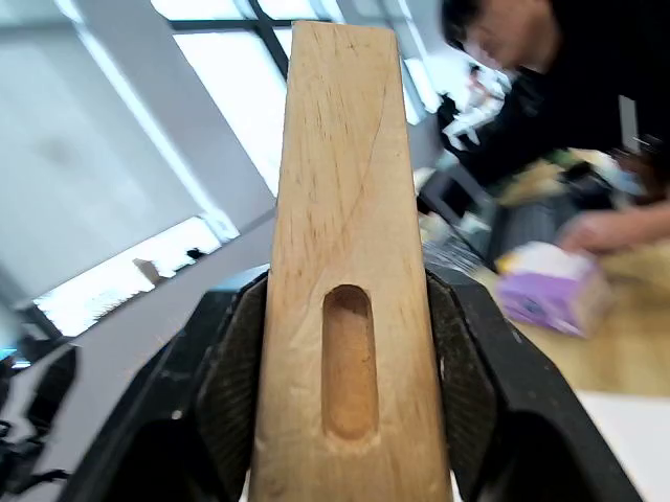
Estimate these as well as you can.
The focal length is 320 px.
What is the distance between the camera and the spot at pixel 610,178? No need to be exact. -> 0.82 meters.
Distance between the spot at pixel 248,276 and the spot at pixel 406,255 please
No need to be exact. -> 0.04 meters.
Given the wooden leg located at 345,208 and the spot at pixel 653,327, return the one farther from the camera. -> The spot at pixel 653,327.
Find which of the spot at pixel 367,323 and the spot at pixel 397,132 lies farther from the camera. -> The spot at pixel 397,132.
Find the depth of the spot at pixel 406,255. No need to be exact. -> 0.08 meters.
